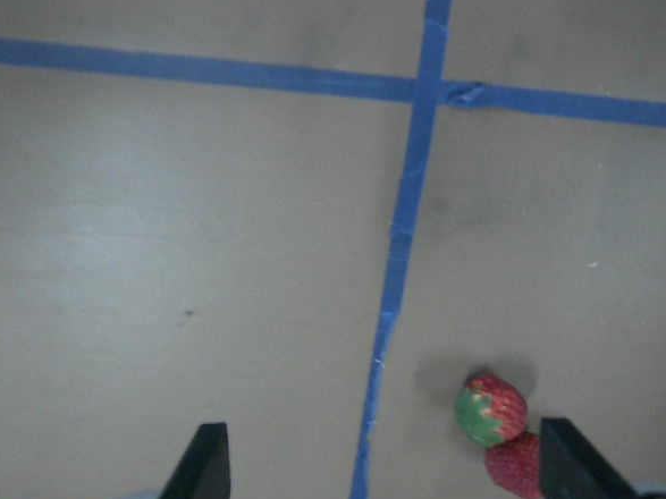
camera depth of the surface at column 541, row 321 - 10 inches
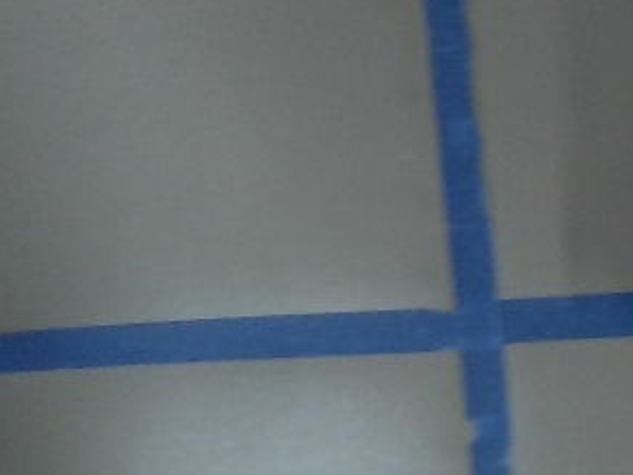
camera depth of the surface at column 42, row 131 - 9 inches
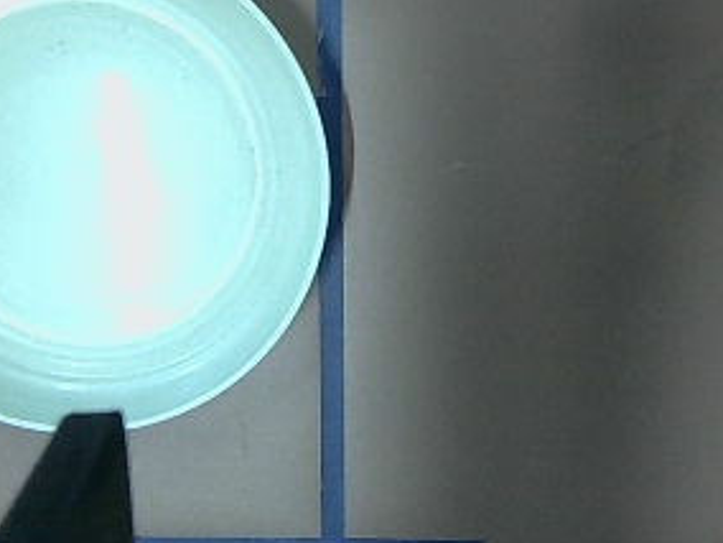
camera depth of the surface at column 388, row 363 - 19 inches
